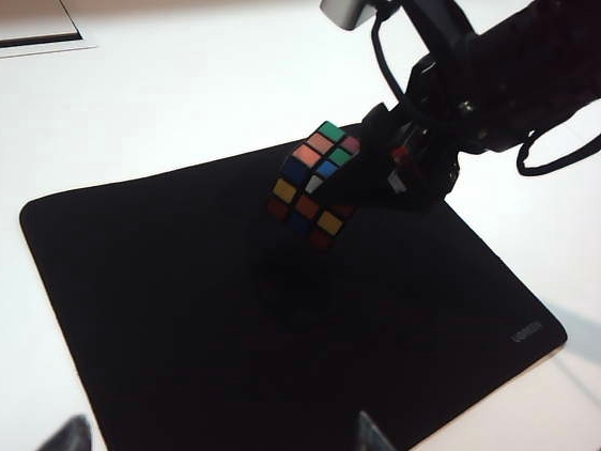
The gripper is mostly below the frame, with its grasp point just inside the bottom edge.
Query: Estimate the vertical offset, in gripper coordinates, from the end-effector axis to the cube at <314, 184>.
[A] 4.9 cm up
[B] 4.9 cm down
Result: [B] 4.9 cm down
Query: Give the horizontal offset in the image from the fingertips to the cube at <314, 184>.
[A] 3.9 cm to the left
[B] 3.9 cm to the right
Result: [B] 3.9 cm to the right
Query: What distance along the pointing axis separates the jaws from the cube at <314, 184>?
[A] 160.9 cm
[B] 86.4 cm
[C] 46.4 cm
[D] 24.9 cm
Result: [D] 24.9 cm
